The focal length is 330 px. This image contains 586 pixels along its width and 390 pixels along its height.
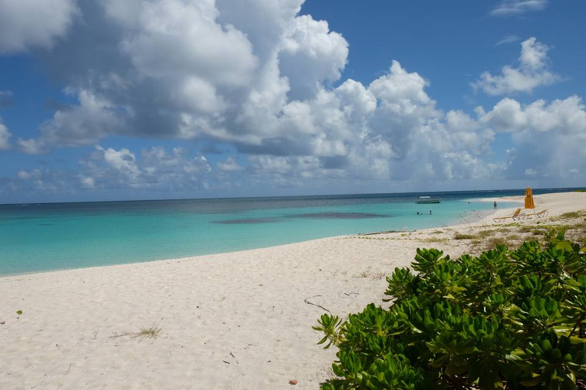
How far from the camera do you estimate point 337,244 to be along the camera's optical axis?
14969 mm

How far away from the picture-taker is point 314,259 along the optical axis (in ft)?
38.8

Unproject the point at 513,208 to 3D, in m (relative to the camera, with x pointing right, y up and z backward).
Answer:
(28.54, -1.70, -42.75)

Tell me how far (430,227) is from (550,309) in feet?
88.0

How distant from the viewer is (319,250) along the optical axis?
13688 millimetres

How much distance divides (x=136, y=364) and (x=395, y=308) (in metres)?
4.44

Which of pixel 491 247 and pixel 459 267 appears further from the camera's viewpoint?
pixel 491 247

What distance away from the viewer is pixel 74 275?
1135 centimetres

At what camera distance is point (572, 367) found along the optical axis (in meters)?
1.24

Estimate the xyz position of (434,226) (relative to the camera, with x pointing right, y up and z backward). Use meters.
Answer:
(11.83, -2.62, -27.47)

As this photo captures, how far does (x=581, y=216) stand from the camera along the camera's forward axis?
725 inches

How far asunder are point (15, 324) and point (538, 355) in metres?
8.72

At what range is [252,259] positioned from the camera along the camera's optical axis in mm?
12570

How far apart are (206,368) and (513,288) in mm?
4103

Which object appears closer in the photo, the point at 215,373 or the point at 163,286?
the point at 215,373

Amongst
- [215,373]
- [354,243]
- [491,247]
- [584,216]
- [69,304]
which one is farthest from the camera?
[584,216]

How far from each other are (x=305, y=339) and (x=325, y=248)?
342 inches

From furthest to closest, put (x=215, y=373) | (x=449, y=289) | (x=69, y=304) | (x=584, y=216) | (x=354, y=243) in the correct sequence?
(x=584, y=216) > (x=354, y=243) > (x=69, y=304) > (x=215, y=373) > (x=449, y=289)

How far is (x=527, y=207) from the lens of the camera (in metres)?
22.3

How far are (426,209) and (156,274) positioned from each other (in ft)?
163

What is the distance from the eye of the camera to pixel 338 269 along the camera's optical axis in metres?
9.92

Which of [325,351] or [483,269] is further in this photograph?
[325,351]

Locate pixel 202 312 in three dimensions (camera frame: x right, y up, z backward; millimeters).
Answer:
(-1874, -2442, -6816)
